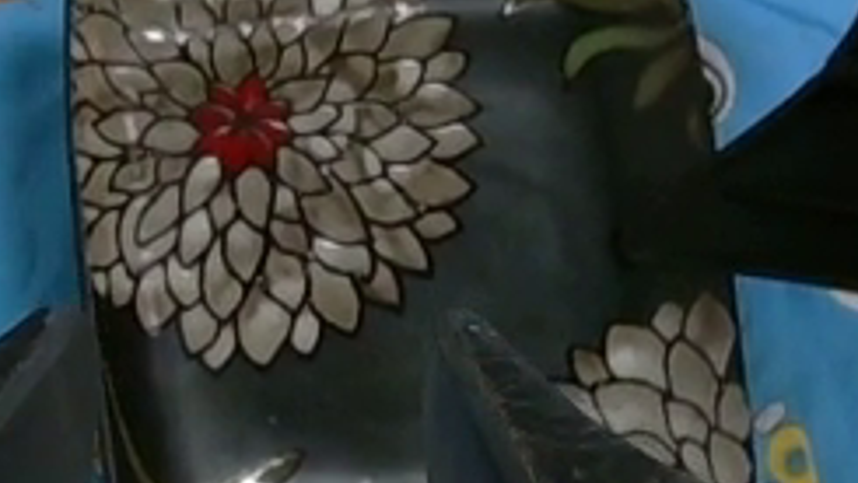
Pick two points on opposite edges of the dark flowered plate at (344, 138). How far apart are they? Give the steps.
True size ≈ 17.3 cm
Edge pixels: (93, 293), (660, 228)
Size in pixels = √((660 - 93)² + (293 - 228)²) = 571 px
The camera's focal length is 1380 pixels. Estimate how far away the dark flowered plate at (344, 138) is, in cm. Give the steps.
Depth = focal length × true size / size in pixels = 1380 × 17.3 / 571 = 41.8 cm
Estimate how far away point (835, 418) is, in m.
0.512
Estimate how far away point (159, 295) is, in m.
0.397
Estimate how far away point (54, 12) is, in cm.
43.8
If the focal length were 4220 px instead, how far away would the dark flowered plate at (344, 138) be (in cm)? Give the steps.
Depth = focal length × true size / size in pixels = 4220 × 17.3 / 571 = 127.9 cm
